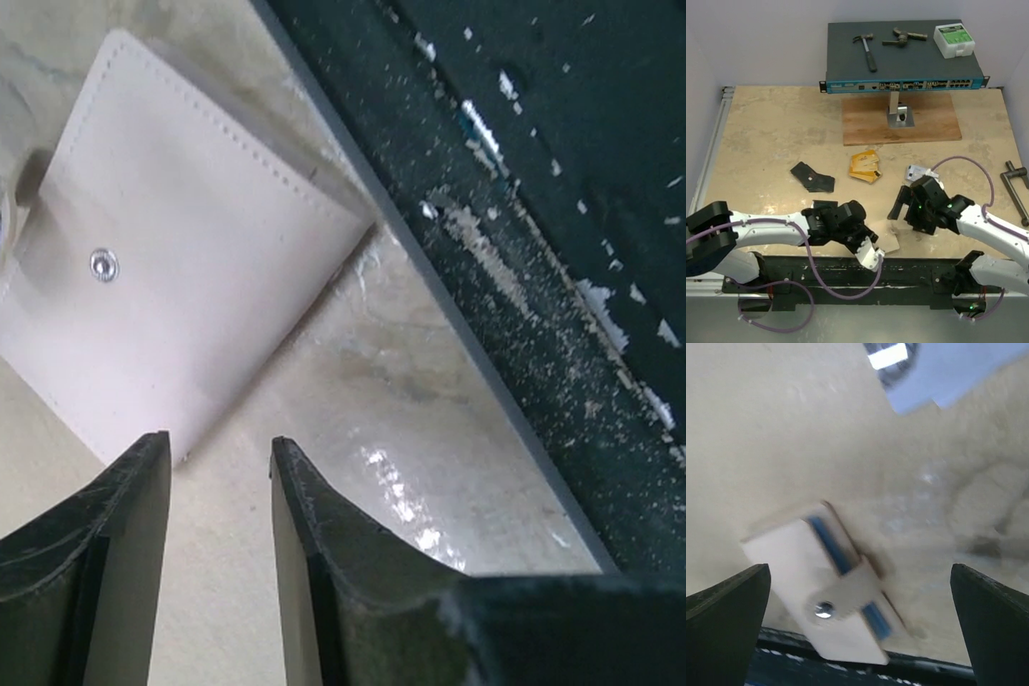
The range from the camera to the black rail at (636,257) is 0.135 m.
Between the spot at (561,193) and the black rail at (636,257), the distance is 0.020 m.
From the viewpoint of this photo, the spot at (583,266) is 0.139 m away.
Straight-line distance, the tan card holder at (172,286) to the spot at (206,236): 0.017 m.
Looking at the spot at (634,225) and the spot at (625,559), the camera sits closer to the spot at (634,225).
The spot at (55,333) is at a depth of 0.165 m.
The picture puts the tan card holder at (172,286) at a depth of 0.151 m.
